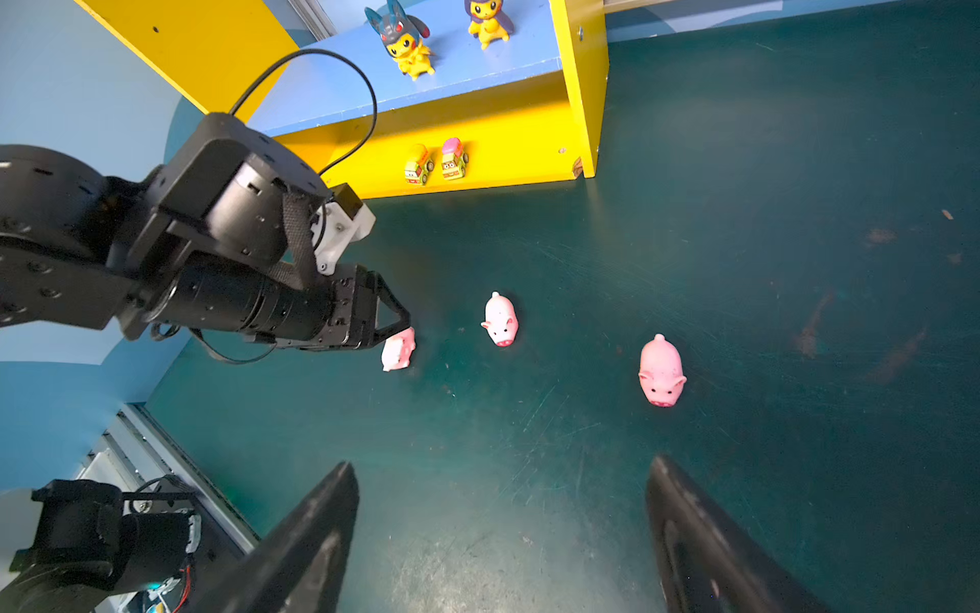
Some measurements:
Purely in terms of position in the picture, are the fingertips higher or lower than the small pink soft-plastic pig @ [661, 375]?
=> Lower.
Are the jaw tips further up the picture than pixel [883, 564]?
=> Yep.
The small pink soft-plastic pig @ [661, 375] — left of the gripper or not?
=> Nope.
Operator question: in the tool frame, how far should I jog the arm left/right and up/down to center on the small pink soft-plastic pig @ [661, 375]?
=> Right 5.2 in, down 3.6 in.
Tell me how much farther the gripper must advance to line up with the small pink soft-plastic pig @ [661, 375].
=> Roughly 6.0 in.
